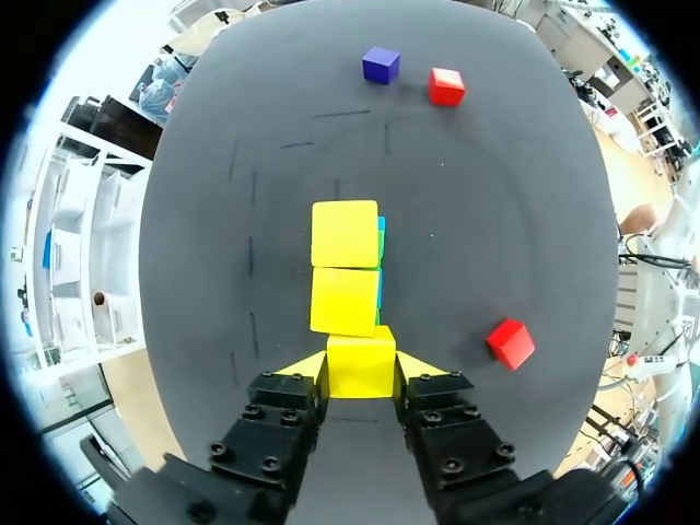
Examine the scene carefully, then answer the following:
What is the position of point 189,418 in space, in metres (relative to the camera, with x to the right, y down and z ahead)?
(-0.246, 0.218, 0.208)

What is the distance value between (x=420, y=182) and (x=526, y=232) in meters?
0.12

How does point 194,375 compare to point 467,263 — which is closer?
point 467,263

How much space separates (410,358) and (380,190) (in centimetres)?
14.2

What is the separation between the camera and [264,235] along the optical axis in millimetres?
198

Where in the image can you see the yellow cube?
[361,366]

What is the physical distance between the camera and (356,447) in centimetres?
19.1

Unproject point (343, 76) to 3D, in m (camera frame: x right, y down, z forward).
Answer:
(-0.018, -0.216, 0.193)

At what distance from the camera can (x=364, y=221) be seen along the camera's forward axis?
0.10 m

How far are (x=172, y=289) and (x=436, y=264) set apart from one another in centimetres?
29.3

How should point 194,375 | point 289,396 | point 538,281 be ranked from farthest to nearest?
1. point 194,375
2. point 538,281
3. point 289,396

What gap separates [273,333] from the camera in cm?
19.7

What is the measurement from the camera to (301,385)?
0.230ft

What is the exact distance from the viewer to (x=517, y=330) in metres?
0.15

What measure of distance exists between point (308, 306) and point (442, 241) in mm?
127

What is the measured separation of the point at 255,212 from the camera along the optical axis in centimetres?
19.9

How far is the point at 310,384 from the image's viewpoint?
0.07 m

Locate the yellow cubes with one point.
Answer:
[345, 232]

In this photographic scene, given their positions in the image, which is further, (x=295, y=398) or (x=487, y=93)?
(x=487, y=93)
